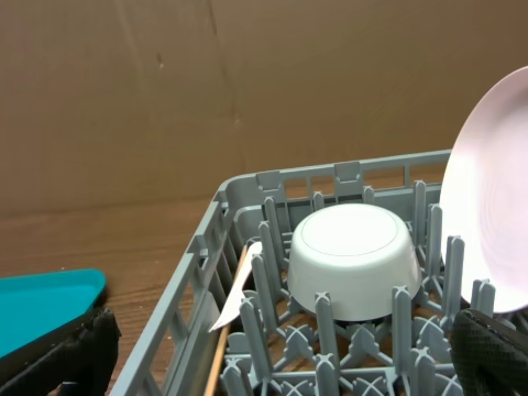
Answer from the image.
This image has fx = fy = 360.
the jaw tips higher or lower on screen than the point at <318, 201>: lower
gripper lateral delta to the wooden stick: left by 5.3 centimeters
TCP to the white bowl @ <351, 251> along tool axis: 16.1 centimeters
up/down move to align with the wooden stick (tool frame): down by 16.5 centimeters
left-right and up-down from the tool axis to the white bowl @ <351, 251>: right by 5.1 centimeters and down by 8.1 centimeters
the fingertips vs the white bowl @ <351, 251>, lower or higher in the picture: lower
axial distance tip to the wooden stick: 15.1 centimeters
